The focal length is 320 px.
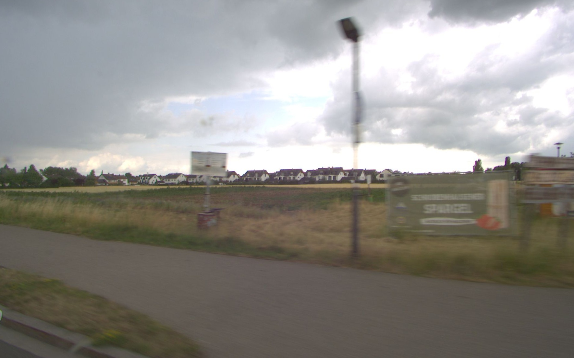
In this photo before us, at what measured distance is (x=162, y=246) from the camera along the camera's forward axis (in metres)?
8.02

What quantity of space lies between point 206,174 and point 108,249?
11.5 ft

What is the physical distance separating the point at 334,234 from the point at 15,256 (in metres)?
8.58

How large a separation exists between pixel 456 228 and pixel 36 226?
580 inches

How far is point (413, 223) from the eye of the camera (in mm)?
9590

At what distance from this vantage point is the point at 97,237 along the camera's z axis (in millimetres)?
9393

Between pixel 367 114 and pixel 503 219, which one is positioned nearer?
pixel 367 114

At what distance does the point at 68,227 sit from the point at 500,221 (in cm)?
1397

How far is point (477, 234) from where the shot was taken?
923 centimetres

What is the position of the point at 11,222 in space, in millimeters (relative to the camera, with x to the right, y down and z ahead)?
(-11764, 1774, 13447)

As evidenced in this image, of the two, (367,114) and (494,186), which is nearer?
(367,114)

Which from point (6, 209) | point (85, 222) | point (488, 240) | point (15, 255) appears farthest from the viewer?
point (6, 209)

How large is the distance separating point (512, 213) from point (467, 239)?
4.72 feet

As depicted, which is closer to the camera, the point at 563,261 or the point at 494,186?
the point at 563,261

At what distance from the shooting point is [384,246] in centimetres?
767

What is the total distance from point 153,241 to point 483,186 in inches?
370

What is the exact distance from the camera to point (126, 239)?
8.93 meters

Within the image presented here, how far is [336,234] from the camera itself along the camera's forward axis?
1045 centimetres

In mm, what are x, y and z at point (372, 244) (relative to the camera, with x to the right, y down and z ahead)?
(2227, 1639, 8333)

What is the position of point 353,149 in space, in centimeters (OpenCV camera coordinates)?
(122, -51, 584)

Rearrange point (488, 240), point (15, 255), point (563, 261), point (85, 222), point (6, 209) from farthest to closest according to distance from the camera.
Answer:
point (6, 209), point (85, 222), point (488, 240), point (15, 255), point (563, 261)

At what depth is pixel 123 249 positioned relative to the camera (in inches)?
296

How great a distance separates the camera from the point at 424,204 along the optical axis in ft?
31.5
